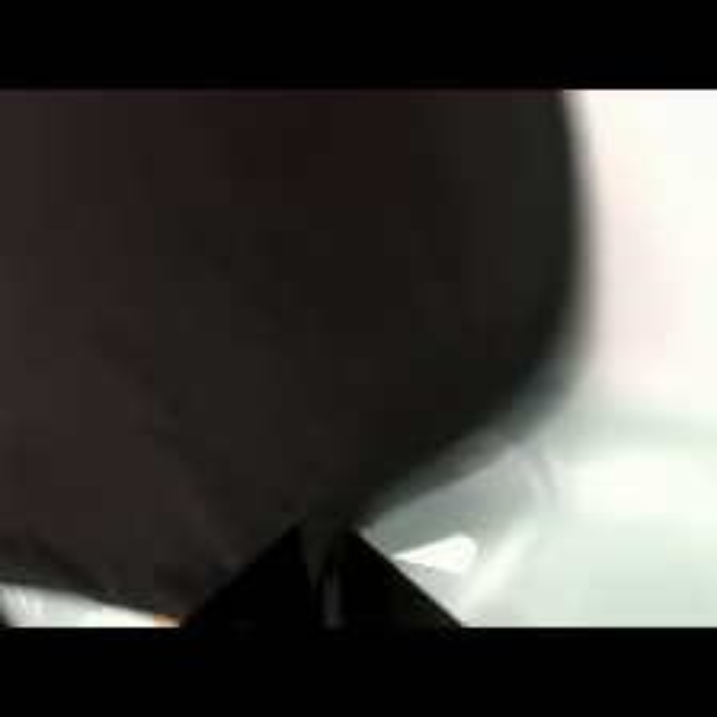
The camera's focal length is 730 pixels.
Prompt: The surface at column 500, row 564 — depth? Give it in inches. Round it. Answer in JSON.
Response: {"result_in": 9}

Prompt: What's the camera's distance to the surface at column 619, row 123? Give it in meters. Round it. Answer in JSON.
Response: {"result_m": 0.15}

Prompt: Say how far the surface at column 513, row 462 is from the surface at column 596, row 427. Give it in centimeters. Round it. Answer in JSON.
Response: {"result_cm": 3}

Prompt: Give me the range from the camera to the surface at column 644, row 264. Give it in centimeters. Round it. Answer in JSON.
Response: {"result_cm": 16}

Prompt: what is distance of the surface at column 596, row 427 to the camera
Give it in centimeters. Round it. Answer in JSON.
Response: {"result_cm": 18}

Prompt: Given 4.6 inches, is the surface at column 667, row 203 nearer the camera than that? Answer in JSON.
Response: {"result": false}

